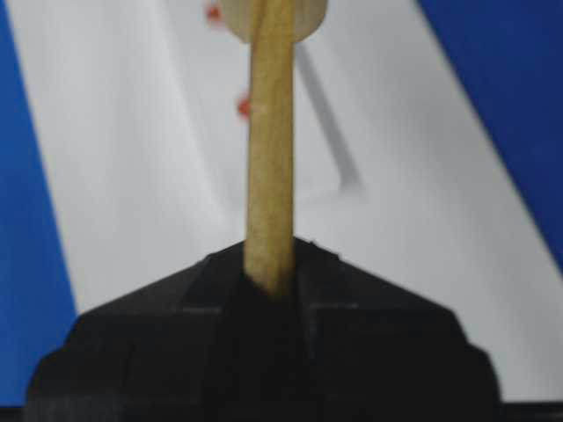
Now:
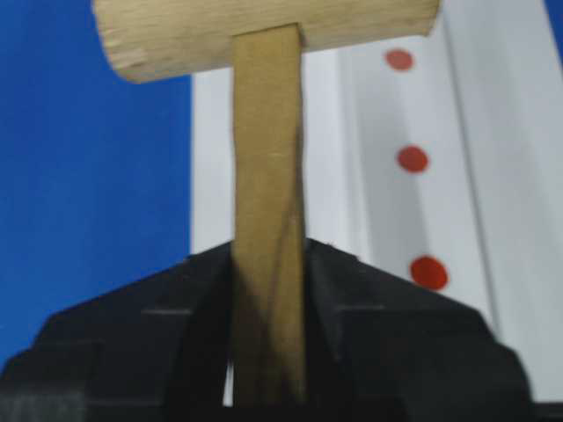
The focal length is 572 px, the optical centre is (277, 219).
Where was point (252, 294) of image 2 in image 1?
moved
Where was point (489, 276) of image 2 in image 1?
[330, 125]
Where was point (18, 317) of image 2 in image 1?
out of view
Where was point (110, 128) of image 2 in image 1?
out of view
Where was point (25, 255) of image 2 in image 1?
out of view
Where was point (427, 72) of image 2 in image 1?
out of view
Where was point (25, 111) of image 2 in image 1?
out of view
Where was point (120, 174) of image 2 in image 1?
out of view
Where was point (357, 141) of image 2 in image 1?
[179, 46]
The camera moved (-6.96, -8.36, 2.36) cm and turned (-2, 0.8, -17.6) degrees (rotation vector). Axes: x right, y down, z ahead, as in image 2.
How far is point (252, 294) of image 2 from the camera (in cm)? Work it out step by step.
In image 1: it moved, so can't triangulate
Depth ≈ 12.4 cm
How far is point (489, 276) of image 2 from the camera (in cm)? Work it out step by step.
In image 1: (330, 125)
Lens distortion: small
Corrected for the turn = (330, 125) rotated by (2, -0.8, 17.6) degrees = (351, 124)
Shift in y = 124 - 276 = -152 px
Pixels from centre = 124 - 219 = -95 px
Depth = (focal length · move down - pixels from centre · move ahead) / shift = (572 · (-8.36) - (-95) · 2.36) / (-152) = (-4781.92 - (-224.2)) / (-152) = -4557.72 / (-152) = 30.0 cm
